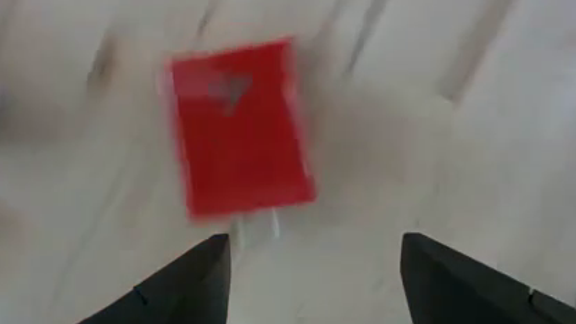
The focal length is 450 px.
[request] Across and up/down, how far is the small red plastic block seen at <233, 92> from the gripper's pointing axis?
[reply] left by 0.024 m and up by 0.031 m
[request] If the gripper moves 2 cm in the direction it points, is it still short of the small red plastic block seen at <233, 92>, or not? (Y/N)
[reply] Y
